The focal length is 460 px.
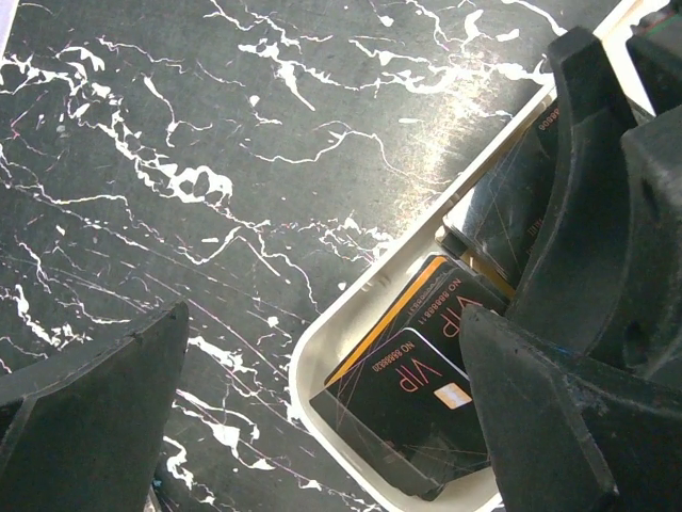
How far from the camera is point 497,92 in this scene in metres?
0.26

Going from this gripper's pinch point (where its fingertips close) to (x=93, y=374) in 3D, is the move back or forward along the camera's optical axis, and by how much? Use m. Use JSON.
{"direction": "back", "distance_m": 0.060}

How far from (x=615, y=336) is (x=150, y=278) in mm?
270

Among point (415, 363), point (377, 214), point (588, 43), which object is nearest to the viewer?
point (588, 43)

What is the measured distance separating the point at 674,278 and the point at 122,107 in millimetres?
319

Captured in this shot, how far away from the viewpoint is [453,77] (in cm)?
26.0

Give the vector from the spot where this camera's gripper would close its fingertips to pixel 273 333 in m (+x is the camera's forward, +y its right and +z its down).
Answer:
(0.134, -0.035, 0.028)

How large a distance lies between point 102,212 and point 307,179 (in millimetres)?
144

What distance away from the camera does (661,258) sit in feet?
0.26

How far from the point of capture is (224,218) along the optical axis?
0.945ft

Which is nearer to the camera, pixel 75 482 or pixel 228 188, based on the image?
pixel 75 482

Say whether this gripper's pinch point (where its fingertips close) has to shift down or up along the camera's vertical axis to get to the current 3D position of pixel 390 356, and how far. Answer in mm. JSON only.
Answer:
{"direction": "down", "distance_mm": 24}

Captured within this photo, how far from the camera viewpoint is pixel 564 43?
0.13 m

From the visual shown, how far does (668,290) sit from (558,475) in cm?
4.0

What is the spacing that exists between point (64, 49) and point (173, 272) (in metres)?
0.17

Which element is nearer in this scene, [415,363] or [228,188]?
[415,363]

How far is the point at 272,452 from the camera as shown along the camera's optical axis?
0.28m

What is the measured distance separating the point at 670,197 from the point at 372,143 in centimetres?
21.2

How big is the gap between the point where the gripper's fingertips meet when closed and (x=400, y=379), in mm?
67

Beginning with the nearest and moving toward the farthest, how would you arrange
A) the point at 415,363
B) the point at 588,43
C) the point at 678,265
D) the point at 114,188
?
the point at 678,265, the point at 588,43, the point at 415,363, the point at 114,188

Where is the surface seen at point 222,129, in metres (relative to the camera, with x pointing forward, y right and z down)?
(0.287, -0.075, -0.079)

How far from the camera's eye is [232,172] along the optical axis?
0.29m

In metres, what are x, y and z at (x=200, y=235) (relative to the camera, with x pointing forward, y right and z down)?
(0.291, -0.089, -0.013)

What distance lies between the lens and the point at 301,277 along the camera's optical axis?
27.9 cm

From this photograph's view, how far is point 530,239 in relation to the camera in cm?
20.3

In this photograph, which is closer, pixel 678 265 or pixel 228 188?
pixel 678 265

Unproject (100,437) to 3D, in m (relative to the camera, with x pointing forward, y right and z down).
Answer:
(0.092, -0.049, 0.037)
